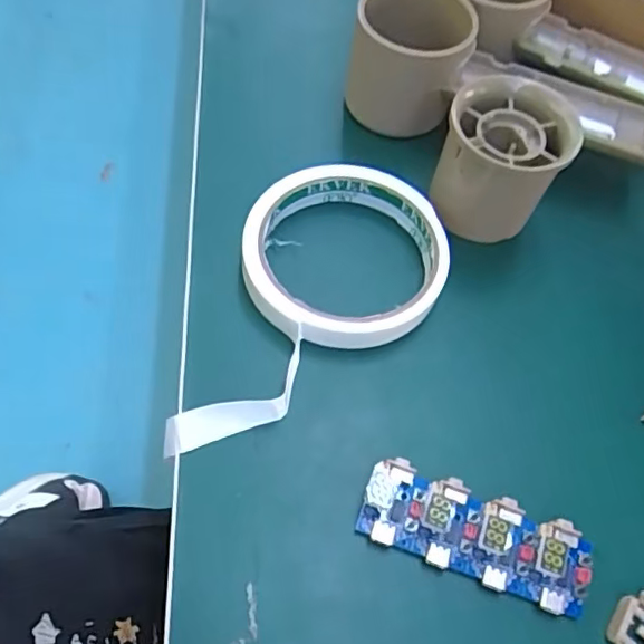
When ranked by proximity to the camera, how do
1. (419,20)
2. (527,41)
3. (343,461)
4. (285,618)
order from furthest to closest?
(527,41) > (419,20) > (343,461) > (285,618)

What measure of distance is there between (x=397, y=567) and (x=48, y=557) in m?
0.261

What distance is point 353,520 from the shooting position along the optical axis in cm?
24.7

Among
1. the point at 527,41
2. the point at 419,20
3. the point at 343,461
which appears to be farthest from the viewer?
the point at 527,41

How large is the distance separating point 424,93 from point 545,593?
0.765 ft

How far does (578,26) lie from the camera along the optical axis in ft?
1.214

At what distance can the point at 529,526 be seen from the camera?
251 mm

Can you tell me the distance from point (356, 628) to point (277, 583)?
0.107 ft

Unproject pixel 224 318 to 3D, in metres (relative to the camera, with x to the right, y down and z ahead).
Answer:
(-0.045, -0.001, 0.302)

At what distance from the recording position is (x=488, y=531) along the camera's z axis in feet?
0.783

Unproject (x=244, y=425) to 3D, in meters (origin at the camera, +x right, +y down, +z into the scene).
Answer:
(-0.031, 0.042, 0.261)

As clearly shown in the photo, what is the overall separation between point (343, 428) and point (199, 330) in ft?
0.282

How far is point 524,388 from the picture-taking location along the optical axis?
0.285 metres

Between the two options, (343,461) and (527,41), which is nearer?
(343,461)

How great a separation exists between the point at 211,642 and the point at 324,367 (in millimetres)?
119

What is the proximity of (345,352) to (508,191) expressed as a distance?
11.1 centimetres

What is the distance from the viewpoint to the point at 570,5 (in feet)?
1.195

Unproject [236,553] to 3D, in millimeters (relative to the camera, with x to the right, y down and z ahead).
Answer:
(-32, 86, 235)

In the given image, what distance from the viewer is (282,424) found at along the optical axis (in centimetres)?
26.4

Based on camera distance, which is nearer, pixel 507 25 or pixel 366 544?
pixel 366 544

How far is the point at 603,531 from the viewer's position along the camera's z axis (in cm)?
25.9

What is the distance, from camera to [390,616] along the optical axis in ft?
0.763
